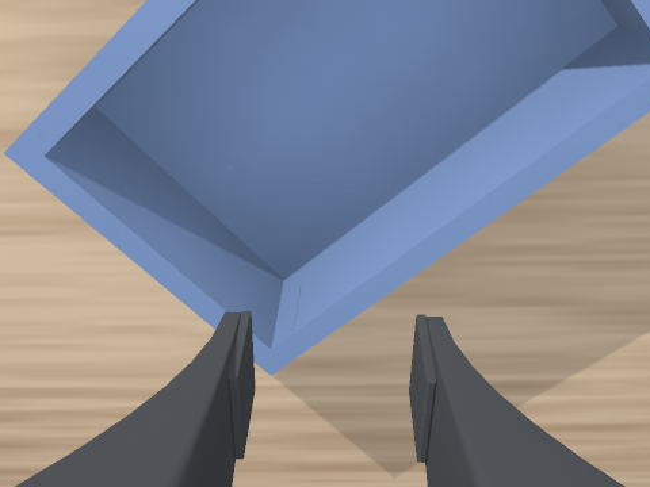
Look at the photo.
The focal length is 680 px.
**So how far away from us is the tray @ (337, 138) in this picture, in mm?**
180 mm

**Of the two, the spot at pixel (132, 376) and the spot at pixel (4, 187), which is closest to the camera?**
the spot at pixel (4, 187)

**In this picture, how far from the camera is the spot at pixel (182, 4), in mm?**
133 mm

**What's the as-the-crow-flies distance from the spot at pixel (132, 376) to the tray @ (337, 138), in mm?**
112 mm

